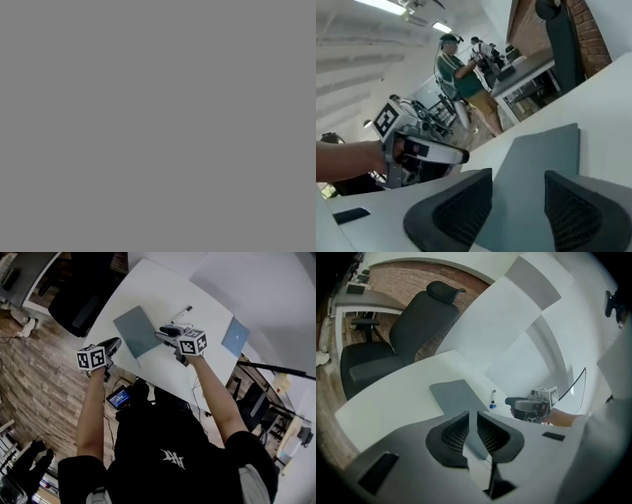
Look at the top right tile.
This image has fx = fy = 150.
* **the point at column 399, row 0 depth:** 181.3 cm.
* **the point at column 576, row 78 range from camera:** 44.3 cm.
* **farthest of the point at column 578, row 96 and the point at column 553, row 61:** The point at column 553, row 61.
